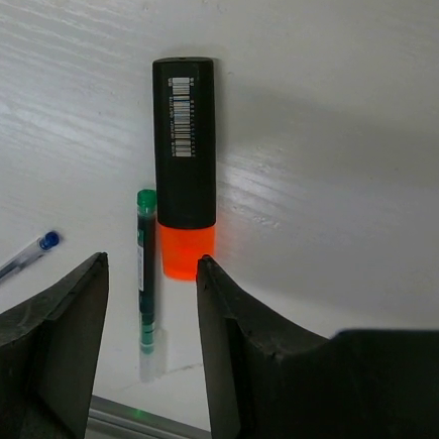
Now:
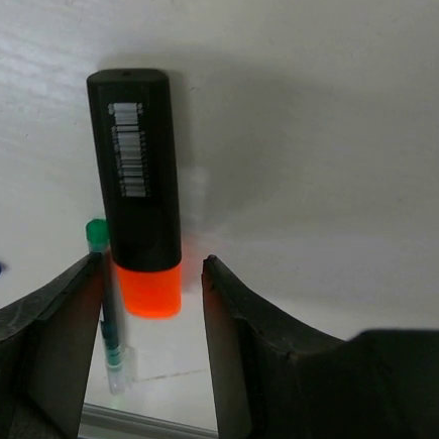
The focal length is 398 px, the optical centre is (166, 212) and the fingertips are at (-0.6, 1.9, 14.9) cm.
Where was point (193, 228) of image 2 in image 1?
[225, 196]
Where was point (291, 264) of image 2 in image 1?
[307, 234]
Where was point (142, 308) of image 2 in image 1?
[180, 269]
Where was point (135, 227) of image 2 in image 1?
[180, 185]
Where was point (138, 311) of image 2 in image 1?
[176, 273]
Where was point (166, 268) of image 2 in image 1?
[203, 227]
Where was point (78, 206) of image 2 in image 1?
[133, 174]
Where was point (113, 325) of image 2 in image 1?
[150, 294]
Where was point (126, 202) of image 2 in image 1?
[175, 162]
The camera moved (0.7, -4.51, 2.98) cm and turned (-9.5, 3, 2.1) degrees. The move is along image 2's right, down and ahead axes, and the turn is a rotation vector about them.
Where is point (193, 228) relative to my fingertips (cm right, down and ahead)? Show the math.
Same point in image 1: (225, 196)
Lens distortion: small
Without the rotation = (225, 196) rotated by (9.5, -3, -2.1) degrees = (203, 127)
Disparity in y = 127 - 228 = -101 px
Pixels from centre = 127 - 212 = -85 px
Depth = (focal length × move down - pixels from centre × move ahead) / disparity = (398 × (-4.51) - (-85) × 2.98) / (-101) = (-1794.98 - (-253.3)) / (-101) = -1541.68 / (-101) = 15.3 cm
Right of the camera = (x - centre x) × depth / focal length = (193 - 166) × 15.3 / 398 = 1.0 cm
Down from the camera = (y - centre y) × depth / focal length = (228 - 212) × 15.3 / 398 = 0.6 cm
From the fingertips = (right, down, depth) - fingertips = (1.0, 0.6, 15.3) - (-0.6, 1.9, 14.9) = (1.6, -1.3, 0.4) cm
Would the fingertips close on that exact spot? maybe
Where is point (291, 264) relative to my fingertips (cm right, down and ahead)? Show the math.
Same point in image 1: (307, 234)
Lens distortion: small
Without the rotation = (307, 234) rotated by (9.5, -3, -2.1) degrees = (284, 163)
Disparity in y = 163 - 264 = -101 px
Pixels from centre = 163 - 212 = -49 px
Depth = (focal length × move down - pixels from centre × move ahead) / disparity = (398 × (-4.51) - (-49) × 2.98) / (-101) = (-1794.98 - (-146.02)) / (-101) = -1648.96 / (-101) = 16.3 cm
Right of the camera = (x - centre x) × depth / focal length = (291 - 166) × 16.3 / 398 = 5.1 cm
Down from the camera = (y - centre y) × depth / focal length = (264 - 212) × 16.3 / 398 = 2.1 cm
From the fingertips = (right, down, depth) - fingertips = (5.1, 2.1, 16.3) - (-0.6, 1.9, 14.9) = (5.7, 0.2, 1.4) cm
Would the fingertips close on that exact spot? no
